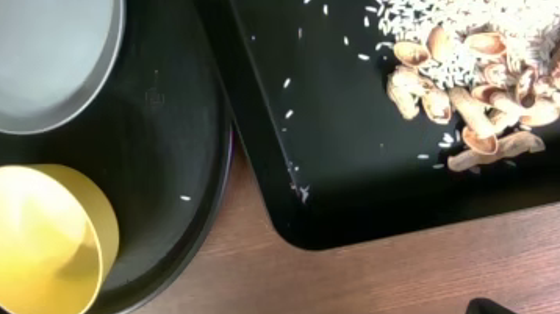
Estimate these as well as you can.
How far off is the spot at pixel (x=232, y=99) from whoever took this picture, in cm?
30.4 cm
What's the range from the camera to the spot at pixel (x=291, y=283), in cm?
36.1 cm
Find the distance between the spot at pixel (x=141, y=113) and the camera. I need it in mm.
343 mm
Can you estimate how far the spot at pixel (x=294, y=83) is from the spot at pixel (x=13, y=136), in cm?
22.3 cm
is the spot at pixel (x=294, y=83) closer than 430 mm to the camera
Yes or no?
yes
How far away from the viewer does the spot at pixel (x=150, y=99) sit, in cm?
33.8 cm
